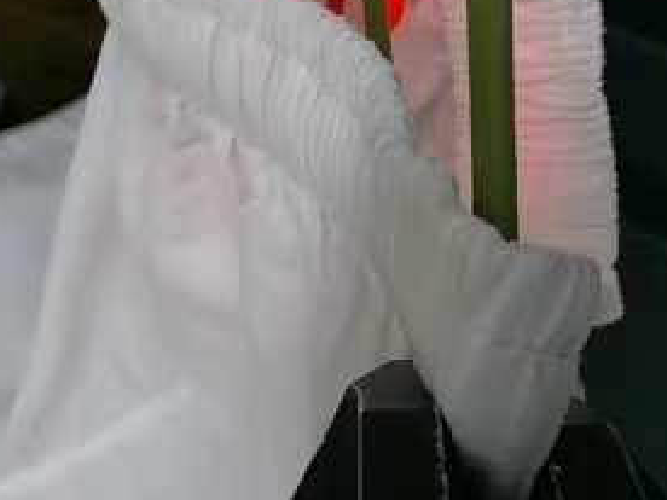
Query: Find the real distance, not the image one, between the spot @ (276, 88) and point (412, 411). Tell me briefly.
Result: About 5 cm, straight-line.
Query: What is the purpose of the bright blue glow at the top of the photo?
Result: The glow at the top is red rather than blue, and its purpose is not evident from the photo.
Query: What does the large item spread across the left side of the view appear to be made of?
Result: It appears to be made of thin, soft fabric.
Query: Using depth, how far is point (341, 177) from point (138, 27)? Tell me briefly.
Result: Somewhere around 4 cm.
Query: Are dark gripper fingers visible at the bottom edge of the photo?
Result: Yes, they are visible.
